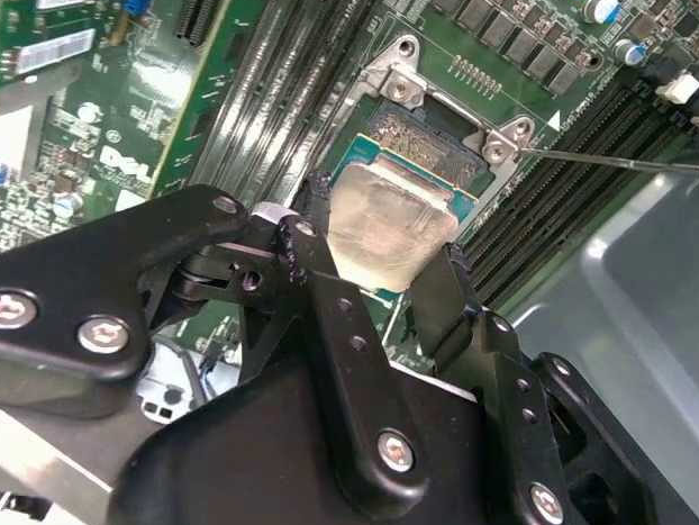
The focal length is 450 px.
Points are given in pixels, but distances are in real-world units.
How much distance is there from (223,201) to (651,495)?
4.23 inches

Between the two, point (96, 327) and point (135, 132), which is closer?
point (96, 327)

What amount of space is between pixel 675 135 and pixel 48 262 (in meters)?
0.21

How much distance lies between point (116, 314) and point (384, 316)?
178mm

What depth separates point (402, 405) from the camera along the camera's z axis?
0.233ft

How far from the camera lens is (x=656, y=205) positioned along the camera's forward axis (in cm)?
18.7

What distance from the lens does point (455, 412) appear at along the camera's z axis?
3.39 inches

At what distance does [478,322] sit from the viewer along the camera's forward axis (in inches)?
4.75

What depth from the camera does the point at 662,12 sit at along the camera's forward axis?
0.15 meters

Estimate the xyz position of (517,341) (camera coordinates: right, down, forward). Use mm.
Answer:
(44, 21, 117)

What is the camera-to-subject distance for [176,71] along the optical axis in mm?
164

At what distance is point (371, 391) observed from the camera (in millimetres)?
70

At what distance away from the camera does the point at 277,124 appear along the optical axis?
0.568ft

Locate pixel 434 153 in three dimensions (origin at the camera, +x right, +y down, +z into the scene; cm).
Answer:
(3.4, -4.4, 17.8)

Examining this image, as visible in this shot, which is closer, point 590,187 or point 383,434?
point 383,434

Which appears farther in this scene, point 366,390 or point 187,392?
point 187,392

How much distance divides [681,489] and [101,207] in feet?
0.78
